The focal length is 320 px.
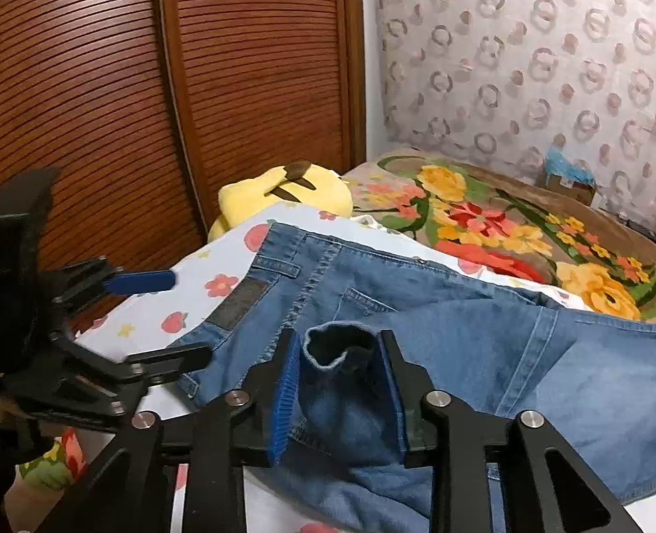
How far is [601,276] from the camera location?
71.8 centimetres

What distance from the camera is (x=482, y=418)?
0.236 ft

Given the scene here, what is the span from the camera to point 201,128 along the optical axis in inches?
29.72

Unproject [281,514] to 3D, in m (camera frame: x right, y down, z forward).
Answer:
(-0.041, 0.213, 0.214)

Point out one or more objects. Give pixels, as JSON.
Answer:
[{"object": "pants", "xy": [595, 370]}]

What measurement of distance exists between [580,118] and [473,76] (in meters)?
0.658

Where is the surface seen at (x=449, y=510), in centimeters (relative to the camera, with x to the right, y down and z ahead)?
(2.4, 4.9, 4.7)

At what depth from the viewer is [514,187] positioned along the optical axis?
3.665ft

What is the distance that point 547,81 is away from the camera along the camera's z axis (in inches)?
47.32

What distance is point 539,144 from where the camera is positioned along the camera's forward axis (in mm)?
1422

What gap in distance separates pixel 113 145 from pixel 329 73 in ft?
2.535

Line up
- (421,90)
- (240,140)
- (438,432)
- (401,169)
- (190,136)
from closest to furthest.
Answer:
(438,432), (190,136), (240,140), (401,169), (421,90)

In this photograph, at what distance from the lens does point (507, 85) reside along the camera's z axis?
53.89 inches

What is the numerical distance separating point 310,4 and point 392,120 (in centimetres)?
130.2

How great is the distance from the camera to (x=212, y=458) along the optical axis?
61 millimetres

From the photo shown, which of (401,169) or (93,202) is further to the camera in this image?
(401,169)

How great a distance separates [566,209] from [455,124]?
98.3 cm

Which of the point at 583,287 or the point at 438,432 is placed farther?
the point at 583,287
